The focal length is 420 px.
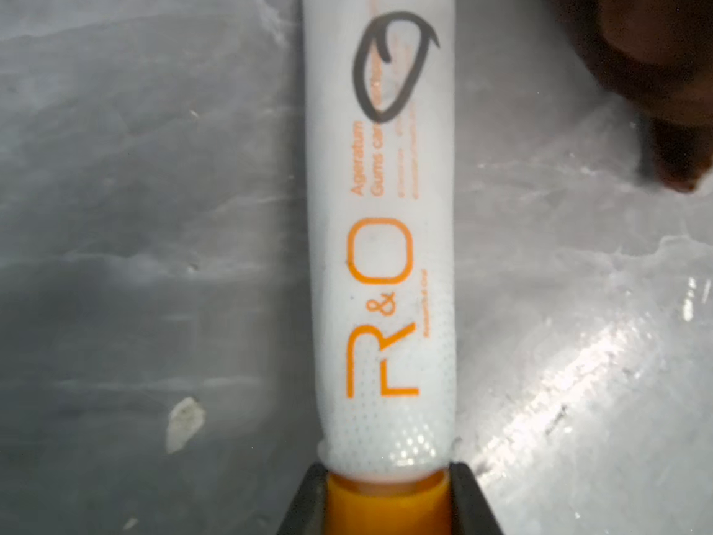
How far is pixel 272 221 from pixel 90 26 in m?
0.08

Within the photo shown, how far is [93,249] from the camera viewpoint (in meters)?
0.12

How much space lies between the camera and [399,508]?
0.09 meters

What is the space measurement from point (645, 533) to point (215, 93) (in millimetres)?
169

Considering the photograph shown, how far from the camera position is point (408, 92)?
4.18 inches

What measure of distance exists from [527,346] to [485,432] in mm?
25

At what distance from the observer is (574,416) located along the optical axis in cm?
11.4

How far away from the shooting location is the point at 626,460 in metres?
0.11

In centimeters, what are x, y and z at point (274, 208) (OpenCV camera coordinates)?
(-2.3, -1.6, 12.1)

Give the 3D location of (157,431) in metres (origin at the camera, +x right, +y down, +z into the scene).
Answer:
(-0.051, 0.040, 0.117)

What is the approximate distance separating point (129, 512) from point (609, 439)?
0.426 feet

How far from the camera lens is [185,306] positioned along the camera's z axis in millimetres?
120

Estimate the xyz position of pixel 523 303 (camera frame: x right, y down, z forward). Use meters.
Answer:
(0.049, 0.010, 0.117)

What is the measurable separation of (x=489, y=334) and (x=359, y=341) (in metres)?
0.04

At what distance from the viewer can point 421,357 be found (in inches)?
3.73

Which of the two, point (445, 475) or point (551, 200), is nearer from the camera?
point (445, 475)

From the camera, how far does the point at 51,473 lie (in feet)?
0.39

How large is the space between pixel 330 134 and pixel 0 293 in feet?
0.32

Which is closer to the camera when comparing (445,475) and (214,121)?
(445,475)

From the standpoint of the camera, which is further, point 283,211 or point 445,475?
point 283,211

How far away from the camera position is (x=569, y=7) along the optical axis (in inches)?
4.80
